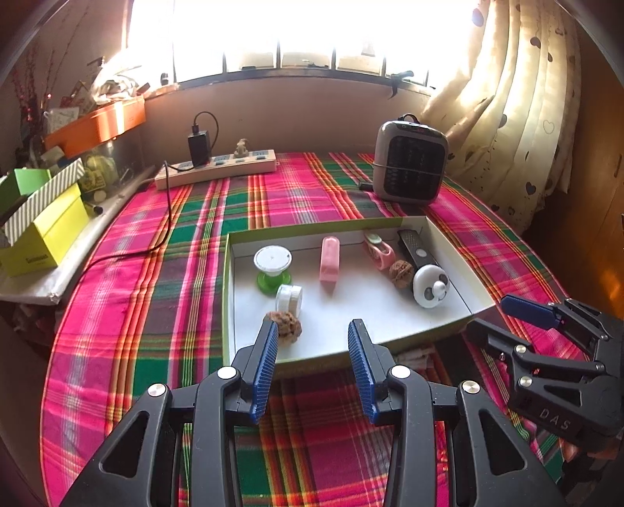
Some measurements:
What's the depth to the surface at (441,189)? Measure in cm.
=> 44.2 centimeters
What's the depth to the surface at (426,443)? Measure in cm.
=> 4.4 centimeters
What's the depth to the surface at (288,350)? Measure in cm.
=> 18.4 centimeters
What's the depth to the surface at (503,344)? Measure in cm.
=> 10.7 centimeters
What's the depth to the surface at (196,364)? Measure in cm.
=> 16.9 centimeters
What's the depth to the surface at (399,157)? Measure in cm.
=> 31.3 centimeters
